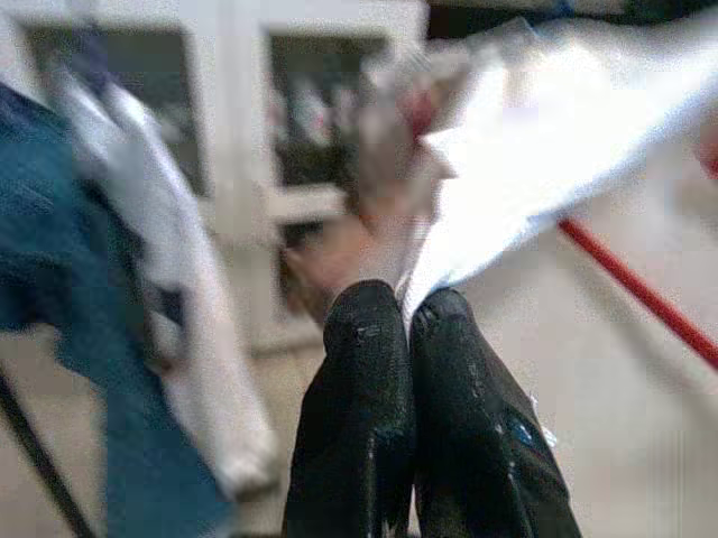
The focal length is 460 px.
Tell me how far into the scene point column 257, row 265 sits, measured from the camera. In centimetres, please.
Looks like 101.8 centimetres.
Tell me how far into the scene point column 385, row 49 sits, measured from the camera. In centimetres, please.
Looks like 87.5 centimetres.
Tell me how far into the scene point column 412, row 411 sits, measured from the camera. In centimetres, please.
Looks like 6.1 centimetres.
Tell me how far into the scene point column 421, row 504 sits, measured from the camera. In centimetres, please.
Looks like 6.4 centimetres.
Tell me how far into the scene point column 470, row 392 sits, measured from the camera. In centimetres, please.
Looks like 6.2 centimetres.
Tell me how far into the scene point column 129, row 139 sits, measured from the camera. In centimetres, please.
Looks like 32.7 centimetres.
